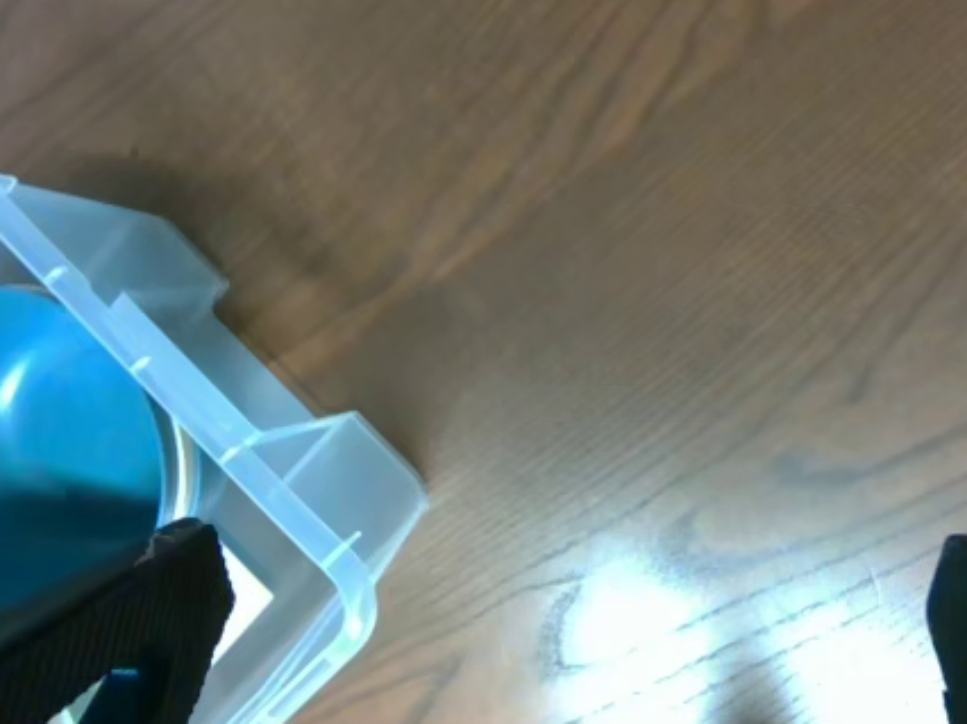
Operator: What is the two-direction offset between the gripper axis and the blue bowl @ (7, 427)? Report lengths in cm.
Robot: Go 31.4 cm left and 15.3 cm down.
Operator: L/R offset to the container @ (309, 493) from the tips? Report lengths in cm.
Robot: My estimate is 11.4 cm left.
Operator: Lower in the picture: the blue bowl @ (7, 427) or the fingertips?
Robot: The fingertips are lower in the picture.
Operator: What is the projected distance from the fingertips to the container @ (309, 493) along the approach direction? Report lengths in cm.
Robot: 18.8 cm along the approach axis.
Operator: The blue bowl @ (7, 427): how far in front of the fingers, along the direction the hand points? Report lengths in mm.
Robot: Around 271 mm to go.
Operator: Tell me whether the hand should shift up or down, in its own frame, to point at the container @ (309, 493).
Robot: Shift down.
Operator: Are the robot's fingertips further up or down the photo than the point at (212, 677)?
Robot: The robot's fingertips are further up in the photo.
